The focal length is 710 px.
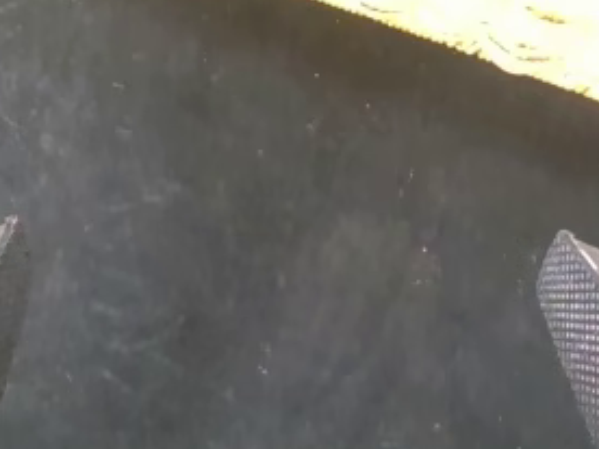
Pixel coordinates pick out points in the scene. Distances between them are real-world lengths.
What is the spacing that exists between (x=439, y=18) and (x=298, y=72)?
0.06 m

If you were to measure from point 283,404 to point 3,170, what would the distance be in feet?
0.50

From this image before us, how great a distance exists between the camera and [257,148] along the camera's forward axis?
0.28 metres

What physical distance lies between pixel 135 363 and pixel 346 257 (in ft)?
0.31

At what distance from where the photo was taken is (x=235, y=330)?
276mm

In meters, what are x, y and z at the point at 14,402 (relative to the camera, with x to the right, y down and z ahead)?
(-0.120, 0.075, 0.282)

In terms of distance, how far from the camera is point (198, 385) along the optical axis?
0.28m

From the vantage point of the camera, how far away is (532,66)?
0.866 ft

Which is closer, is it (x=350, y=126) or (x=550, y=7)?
(x=550, y=7)

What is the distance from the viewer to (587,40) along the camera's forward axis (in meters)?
0.23

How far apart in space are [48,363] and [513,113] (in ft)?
0.68

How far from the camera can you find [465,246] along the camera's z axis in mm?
271

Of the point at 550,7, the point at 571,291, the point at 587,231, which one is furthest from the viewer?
the point at 587,231

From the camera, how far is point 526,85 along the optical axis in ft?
0.90

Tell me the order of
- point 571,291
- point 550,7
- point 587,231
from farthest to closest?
1. point 587,231
2. point 550,7
3. point 571,291

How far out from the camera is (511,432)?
10.34 inches

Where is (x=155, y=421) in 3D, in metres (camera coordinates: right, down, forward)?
(-0.058, 0.080, 0.276)

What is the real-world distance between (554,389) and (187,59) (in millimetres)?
189

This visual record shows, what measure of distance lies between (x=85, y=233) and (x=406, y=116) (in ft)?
0.45

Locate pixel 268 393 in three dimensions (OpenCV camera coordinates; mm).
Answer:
(-13, 66, 272)

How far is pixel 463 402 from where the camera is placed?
26.5cm

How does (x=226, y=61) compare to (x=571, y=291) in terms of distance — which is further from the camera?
(x=226, y=61)

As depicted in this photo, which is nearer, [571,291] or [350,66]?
[571,291]
